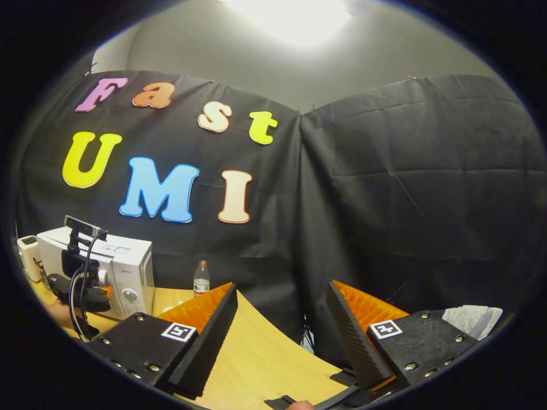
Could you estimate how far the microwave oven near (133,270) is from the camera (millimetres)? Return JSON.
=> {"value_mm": 340}
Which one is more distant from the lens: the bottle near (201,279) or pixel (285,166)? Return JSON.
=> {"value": "pixel (285,166)"}
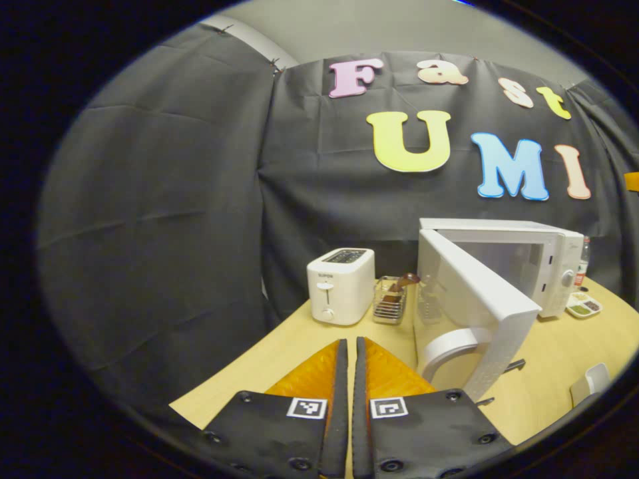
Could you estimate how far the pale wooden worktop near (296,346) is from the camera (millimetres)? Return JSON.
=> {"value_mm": 428}
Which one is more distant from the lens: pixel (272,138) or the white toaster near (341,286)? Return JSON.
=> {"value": "pixel (272,138)"}
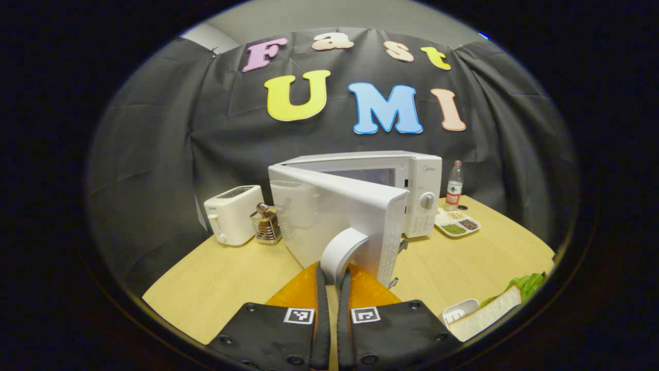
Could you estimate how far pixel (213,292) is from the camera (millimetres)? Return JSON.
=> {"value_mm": 242}
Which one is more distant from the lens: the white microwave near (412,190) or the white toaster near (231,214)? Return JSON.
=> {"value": "white toaster"}
